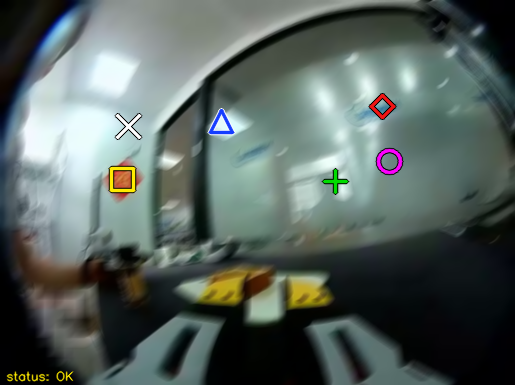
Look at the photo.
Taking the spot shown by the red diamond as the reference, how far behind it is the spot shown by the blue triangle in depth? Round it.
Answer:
Approx. 0.51 metres
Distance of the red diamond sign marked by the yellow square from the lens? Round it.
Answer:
Approx. 1.27 metres
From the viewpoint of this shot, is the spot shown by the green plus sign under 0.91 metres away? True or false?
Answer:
True
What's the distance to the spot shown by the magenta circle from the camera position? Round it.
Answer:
Approx. 0.53 metres
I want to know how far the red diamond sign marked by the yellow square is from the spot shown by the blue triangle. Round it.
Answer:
Approx. 1.24 metres
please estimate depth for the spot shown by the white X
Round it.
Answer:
Approx. 1.36 metres
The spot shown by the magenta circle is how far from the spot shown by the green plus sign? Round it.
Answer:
Approx. 0.24 metres
